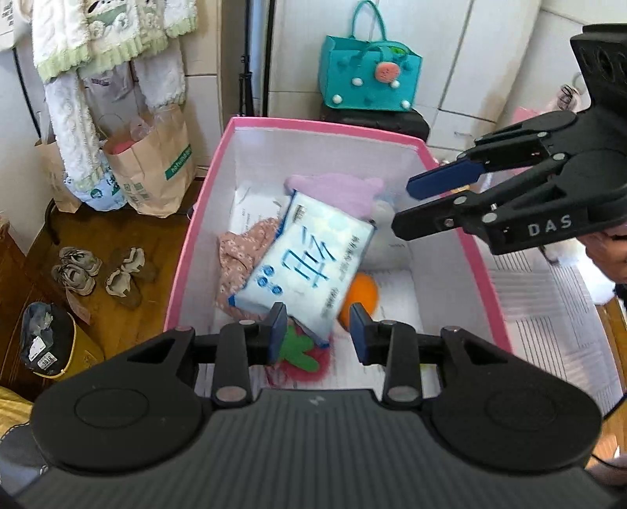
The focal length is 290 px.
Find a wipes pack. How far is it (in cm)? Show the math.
Location: (308, 269)
Endpoints: (269, 249), (349, 286)
Size in the image = sqrt((349 - 269)^2 + (286 - 249)^2) = 88 px
True size ≈ 6.7 cm
Distance = focal length * true size / size in the image = 290 * 6.7 / 88 = 22.1 cm
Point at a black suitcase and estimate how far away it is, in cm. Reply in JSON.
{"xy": [403, 122], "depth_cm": 82.2}
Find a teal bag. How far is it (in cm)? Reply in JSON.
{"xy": [360, 74], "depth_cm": 70.8}
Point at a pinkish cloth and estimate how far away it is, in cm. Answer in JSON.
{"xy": [349, 193], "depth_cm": 28.6}
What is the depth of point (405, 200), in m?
0.308
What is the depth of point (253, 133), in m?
0.270
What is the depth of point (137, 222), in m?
1.072
